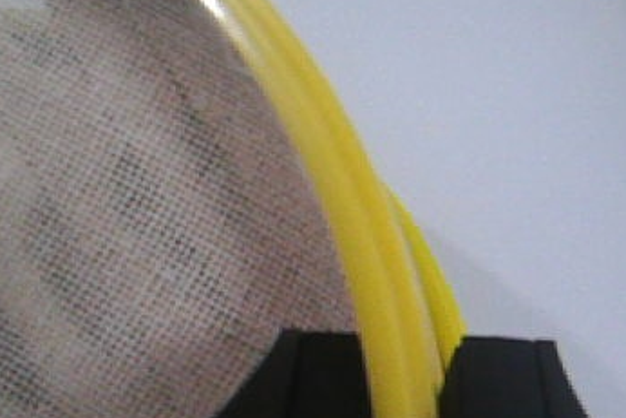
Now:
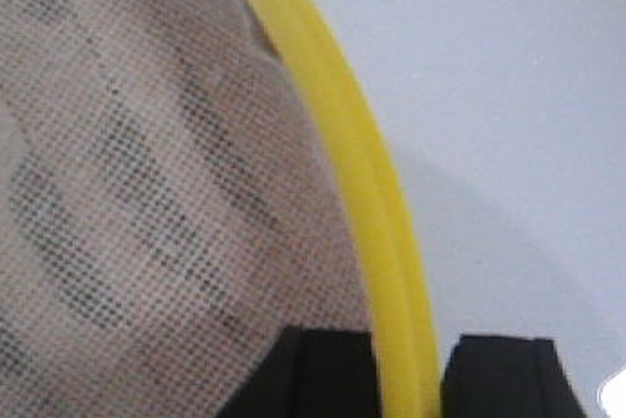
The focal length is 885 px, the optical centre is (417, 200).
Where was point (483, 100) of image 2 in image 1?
[530, 205]
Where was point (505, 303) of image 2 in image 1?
hidden
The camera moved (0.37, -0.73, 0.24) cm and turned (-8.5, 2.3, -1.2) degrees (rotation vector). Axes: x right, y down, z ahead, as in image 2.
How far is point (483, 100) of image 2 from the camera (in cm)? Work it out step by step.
Same point in image 1: (530, 205)
Lens distortion: small
Without the rotation = (530, 205) rotated by (8.5, -2.3, 1.2) degrees = (496, 75)
Disparity in y = 75 - 100 = -25 px
Pixels from centre = 75 - 200 = -125 px
Depth = (focal length * move down - pixels from centre * move ahead) / disparity = (885 * (-0.73) - (-125) * 0.24) / (-25) = (-646.05 - (-30)) / (-25) = -616.05 / (-25) = 24.6 cm
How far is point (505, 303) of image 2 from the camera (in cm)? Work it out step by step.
Same point in image 1: hidden, so can't triangulate
Depth: about 24.0 cm
